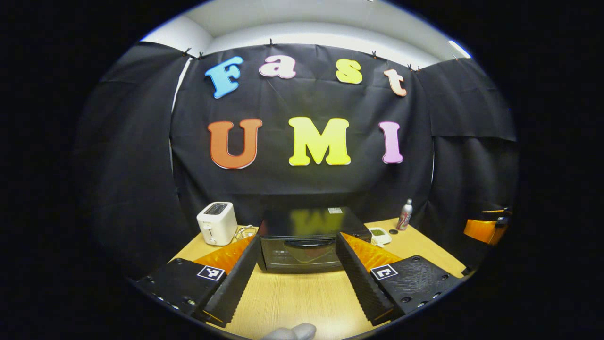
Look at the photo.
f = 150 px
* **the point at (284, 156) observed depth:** 72.3 cm
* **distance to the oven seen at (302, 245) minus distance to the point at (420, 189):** -44.3 cm
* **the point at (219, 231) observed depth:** 45.0 cm
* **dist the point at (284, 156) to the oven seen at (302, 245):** 50.8 cm
